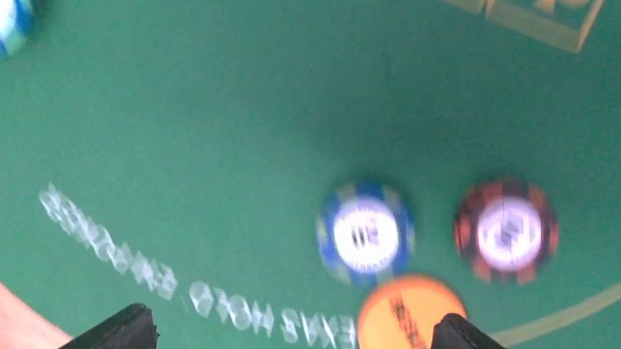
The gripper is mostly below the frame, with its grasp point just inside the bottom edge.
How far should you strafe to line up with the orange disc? Right: 4.6 cm.
